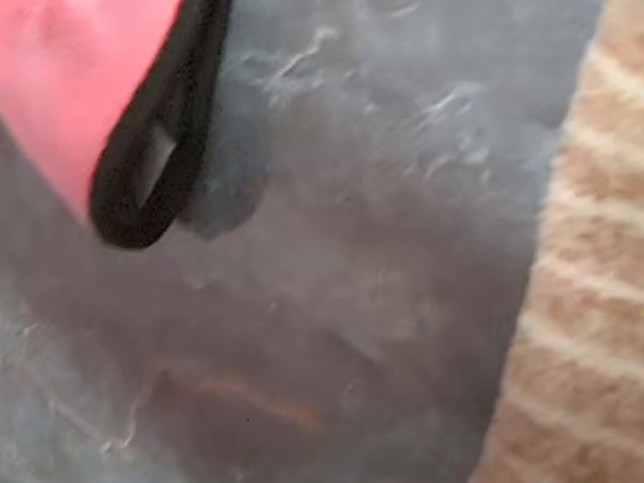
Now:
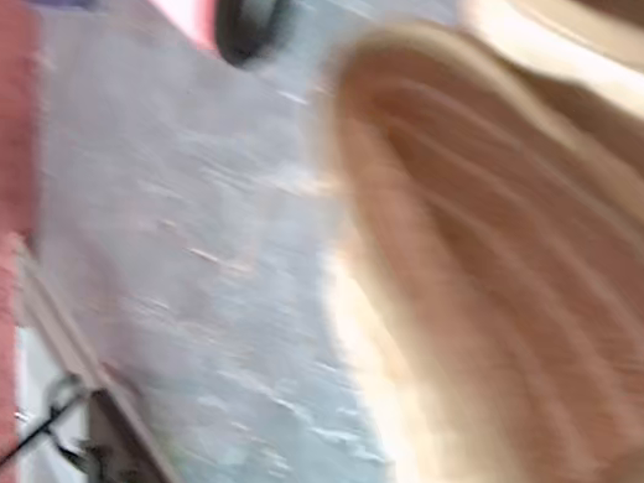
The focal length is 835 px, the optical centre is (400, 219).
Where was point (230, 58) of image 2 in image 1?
[115, 239]
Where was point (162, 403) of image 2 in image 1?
out of view
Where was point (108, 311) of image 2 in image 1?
out of view
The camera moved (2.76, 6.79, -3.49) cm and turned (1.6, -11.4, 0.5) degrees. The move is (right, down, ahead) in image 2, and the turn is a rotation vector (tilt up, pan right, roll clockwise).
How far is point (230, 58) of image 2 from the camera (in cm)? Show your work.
In image 1: (115, 239)
Lens distortion: small, but non-square pixels can throw off triangulation
Depth ≈ 30.1 cm
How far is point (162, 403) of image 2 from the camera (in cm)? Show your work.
In image 1: out of view, so can't triangulate
Depth ≈ 44.5 cm
